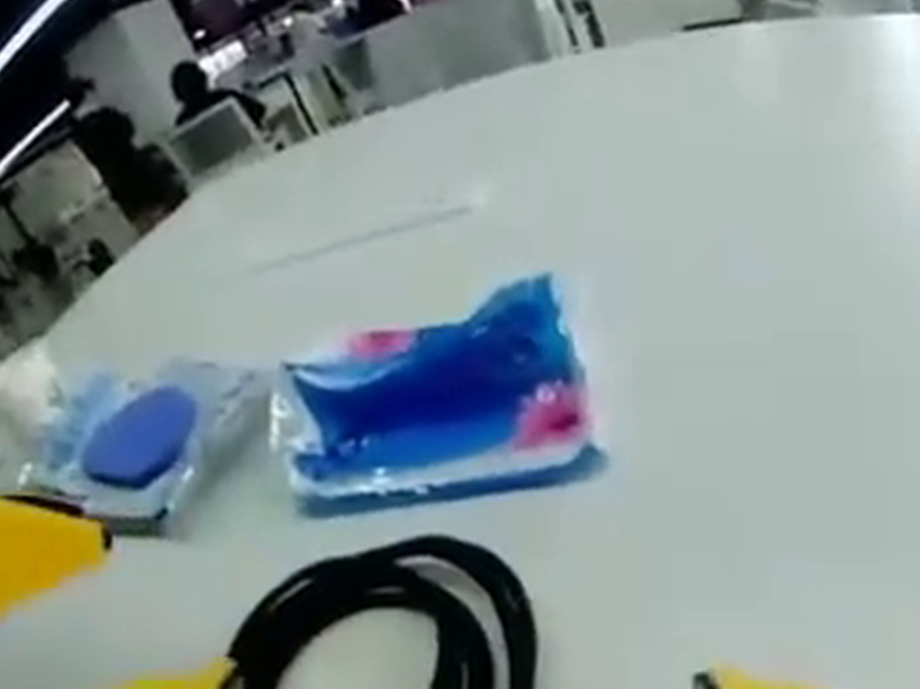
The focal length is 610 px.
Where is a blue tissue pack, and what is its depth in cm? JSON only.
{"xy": [451, 410], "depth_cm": 25.2}
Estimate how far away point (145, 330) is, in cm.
54.2
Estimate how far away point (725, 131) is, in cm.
40.2
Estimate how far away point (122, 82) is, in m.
4.36
